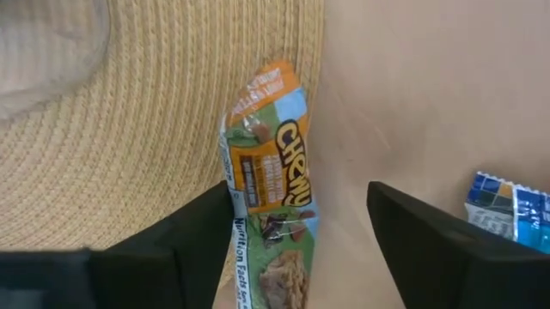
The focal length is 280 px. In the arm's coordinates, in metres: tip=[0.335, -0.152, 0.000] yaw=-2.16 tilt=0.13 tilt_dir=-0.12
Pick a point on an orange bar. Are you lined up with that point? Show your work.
Orange bar: at (274, 185)
Where the gripper would land: (301, 200)
Error right in the image ~ -0.009 m
Error up in the image ~ 0.012 m
Image right, in the arm's axes = (cos(yaw), sin(yaw)) = (cos(-2.16), sin(-2.16)) = (-0.556, -0.831)
Image up, in the arm's axes = (-sin(yaw), cos(yaw)) = (0.831, -0.556)
Move = error right * image right + error up * image up = -0.009 * (-0.556, -0.831) + 0.012 * (0.831, -0.556) = (0.015, 0.001) m
Target = tip + move = (0.335, -0.152) + (0.015, 0.001) = (0.350, -0.151) m
Length of the move = sqrt(0.015**2 + 0.001**2) = 0.015 m
Lined up (within 0.02 m)? 0.015 < 0.02, so yes
